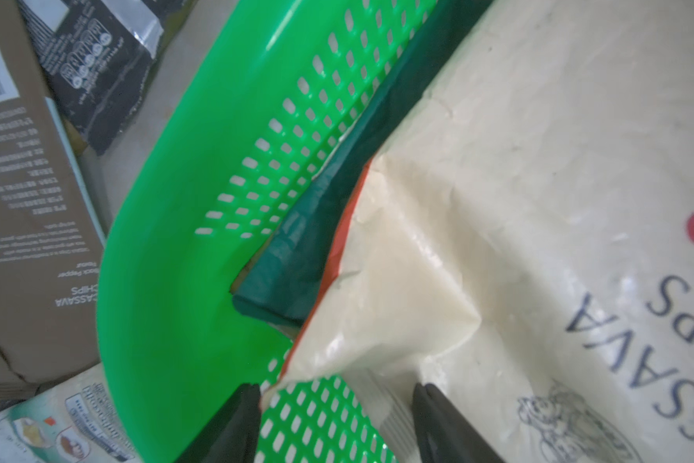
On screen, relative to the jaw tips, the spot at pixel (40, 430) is lower.
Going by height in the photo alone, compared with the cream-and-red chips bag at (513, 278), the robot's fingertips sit lower.
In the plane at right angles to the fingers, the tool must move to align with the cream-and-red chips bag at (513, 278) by 52 mm right and 46 mm up.
